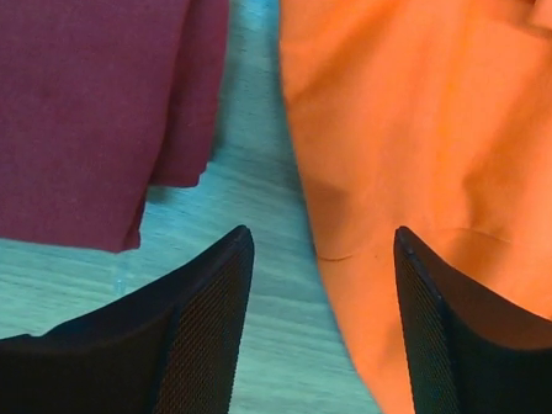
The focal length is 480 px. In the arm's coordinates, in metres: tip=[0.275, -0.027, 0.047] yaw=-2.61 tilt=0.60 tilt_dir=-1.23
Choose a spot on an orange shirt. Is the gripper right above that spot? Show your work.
Orange shirt: at (505, 44)
Spot straight below the gripper: (313, 207)
Error right in the picture ≈ 0.067 m
Error up in the picture ≈ 0.057 m
Picture right, in the arm's axes = (cos(yaw), sin(yaw)) = (cos(-2.61), sin(-2.61)) = (-0.862, -0.507)
Picture up, in the arm's axes = (-sin(yaw), cos(yaw)) = (0.507, -0.862)
Move = error right * picture right + error up * picture up = 0.067 * (-0.862, -0.507) + 0.057 * (0.507, -0.862) = (-0.029, -0.083) m
Goal = tip + move = (0.275, -0.027) + (-0.029, -0.083) = (0.246, -0.110) m
Length of the move = sqrt((-0.029)^2 + (-0.083)^2) = 0.088 m
Lined up (within 0.02 m)? 0.088 >= 0.02, so no
